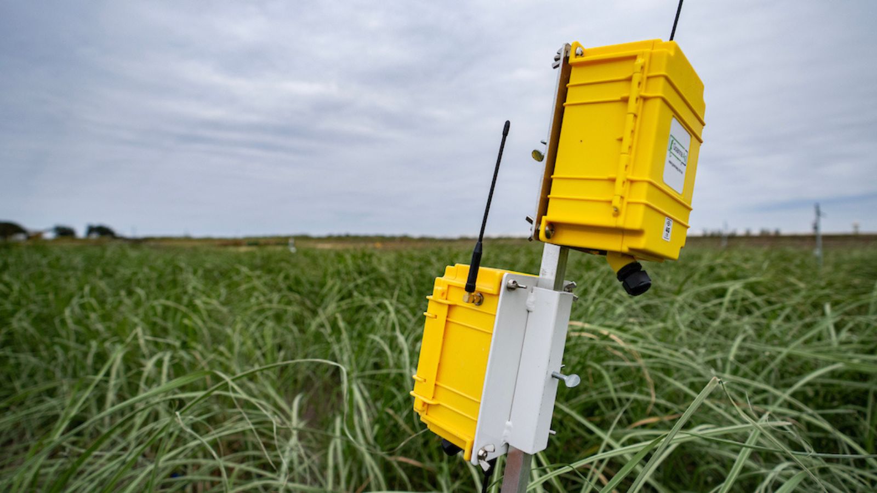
Question: Compare the real-world size of the yellow plastic case with white label near (624, 150) and the hinge on case near (628, 135). Which is larger?
Answer: yellow plastic case with white label

Question: Ignore everything else; how wide is the yellow plastic case with white label near (624, 150) in inches? Just the number.
Answer: 5.3

Question: So how long's the white painted bracket near (522, 369) in inches? Just the number.
Answer: 7.0

Question: I'm curious how wide the white painted bracket near (522, 369) is. Report lengths in inches. Just the number.
Answer: 2.8

Question: Planning a pinch grasp: is the yellow plastic case mounted on white bracket near (490, 362) narrower than the 2 in finger gap? Yes or no?
Answer: No.

